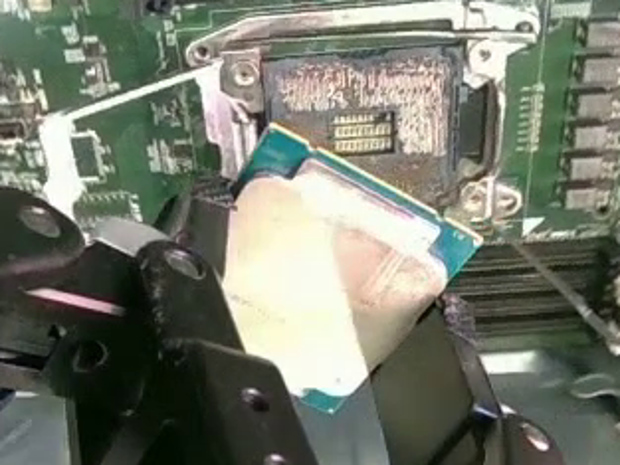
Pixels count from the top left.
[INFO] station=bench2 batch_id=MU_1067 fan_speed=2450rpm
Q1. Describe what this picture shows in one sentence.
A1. A black gripper holds a square processor chip with a metal top near an open socket on a green circuit board.

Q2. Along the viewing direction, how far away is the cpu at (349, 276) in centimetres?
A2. Close to 14.4 cm.

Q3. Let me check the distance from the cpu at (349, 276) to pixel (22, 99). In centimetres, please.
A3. Somewhere around 14.7 cm.

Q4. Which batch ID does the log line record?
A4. MU_1067

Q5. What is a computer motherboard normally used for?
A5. It connects a computer's parts so they can work together.

